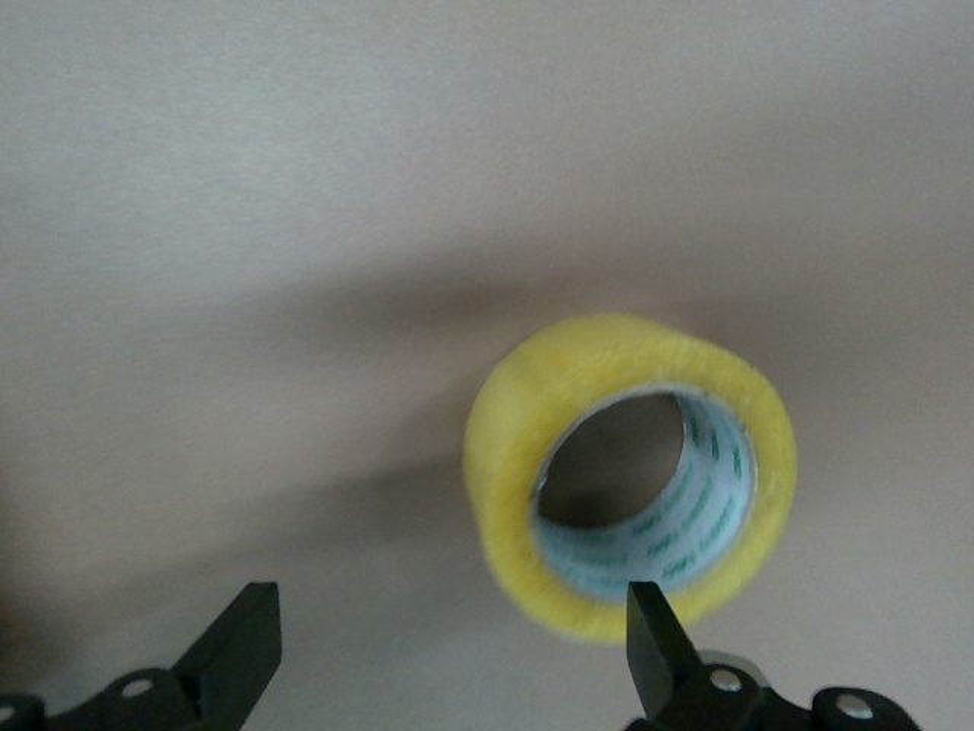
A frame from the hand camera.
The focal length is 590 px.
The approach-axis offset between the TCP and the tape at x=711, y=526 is 50 mm.
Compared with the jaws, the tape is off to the right.
